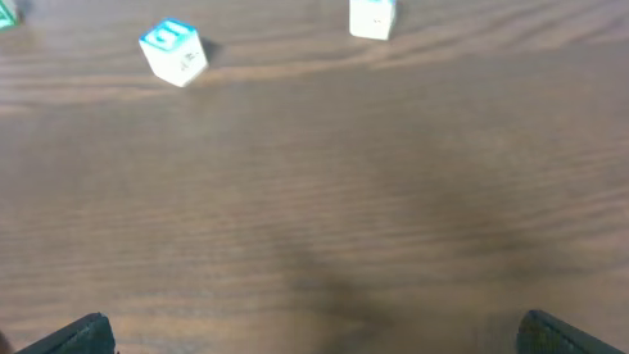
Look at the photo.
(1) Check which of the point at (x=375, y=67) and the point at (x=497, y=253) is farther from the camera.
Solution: the point at (x=375, y=67)
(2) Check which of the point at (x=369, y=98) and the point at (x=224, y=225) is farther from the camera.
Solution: the point at (x=369, y=98)
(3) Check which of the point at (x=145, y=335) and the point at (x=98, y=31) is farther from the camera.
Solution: the point at (x=98, y=31)
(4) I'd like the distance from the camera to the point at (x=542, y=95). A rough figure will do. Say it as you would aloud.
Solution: twenty-seven centimetres
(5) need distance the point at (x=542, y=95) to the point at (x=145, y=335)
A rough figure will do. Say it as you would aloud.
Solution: twenty-seven centimetres
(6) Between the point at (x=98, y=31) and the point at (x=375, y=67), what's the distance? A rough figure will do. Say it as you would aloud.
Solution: twenty-four centimetres
